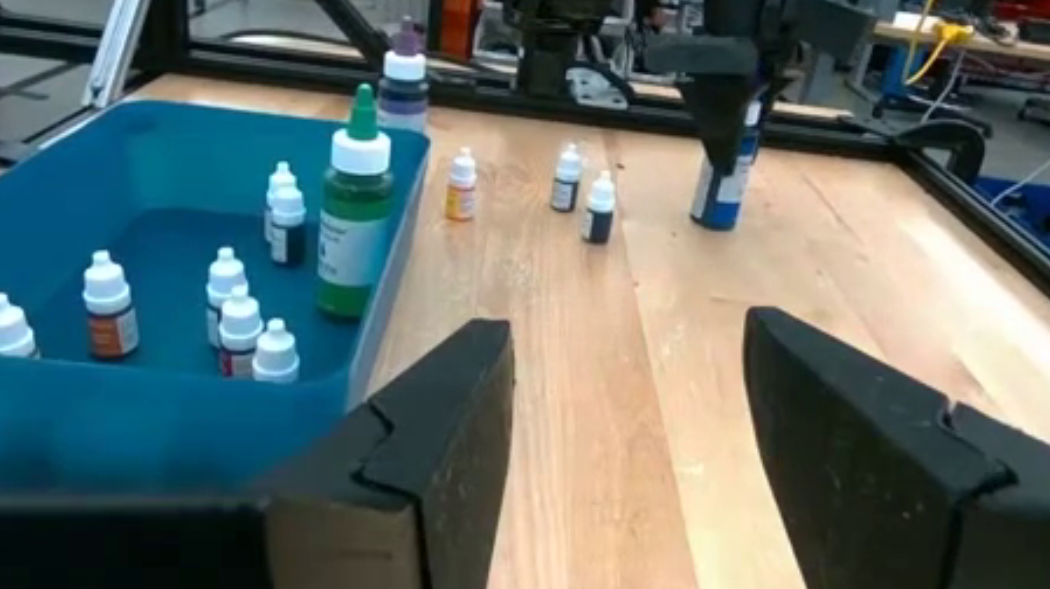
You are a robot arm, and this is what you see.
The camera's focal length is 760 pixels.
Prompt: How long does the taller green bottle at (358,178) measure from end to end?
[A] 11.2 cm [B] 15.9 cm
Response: A

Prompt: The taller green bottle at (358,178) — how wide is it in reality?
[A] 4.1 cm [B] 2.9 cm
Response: B

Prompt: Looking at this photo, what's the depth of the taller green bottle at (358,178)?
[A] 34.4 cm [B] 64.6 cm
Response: A

